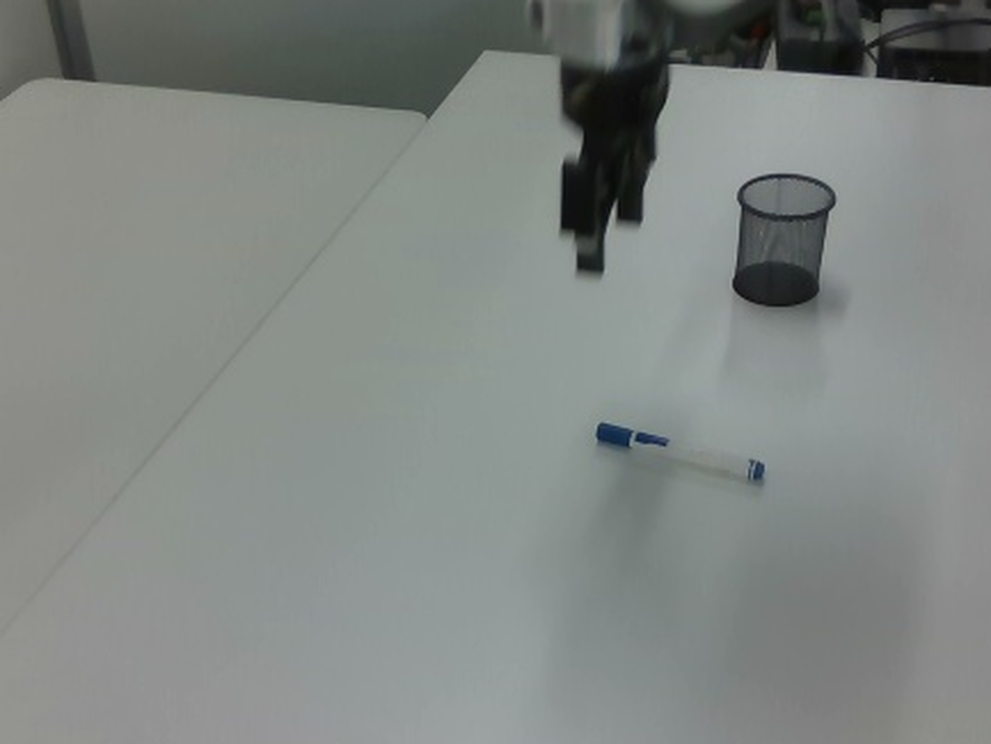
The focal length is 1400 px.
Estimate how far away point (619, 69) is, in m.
0.996
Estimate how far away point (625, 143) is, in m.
1.058
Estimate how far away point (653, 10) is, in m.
0.968
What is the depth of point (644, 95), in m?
1.009
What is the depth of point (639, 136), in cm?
106.2
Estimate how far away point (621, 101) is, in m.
1.007
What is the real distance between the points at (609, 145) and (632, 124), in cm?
2.2
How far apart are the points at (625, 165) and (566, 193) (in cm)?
5.7
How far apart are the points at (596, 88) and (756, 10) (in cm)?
16.4
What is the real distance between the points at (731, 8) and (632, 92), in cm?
15.3
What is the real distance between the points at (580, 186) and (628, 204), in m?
0.123
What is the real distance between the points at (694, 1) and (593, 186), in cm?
18.3
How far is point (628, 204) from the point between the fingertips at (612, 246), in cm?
4.6
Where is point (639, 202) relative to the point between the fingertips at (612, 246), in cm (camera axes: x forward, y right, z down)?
1.7, 2.5, -3.8
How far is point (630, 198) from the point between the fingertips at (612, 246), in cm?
4.9
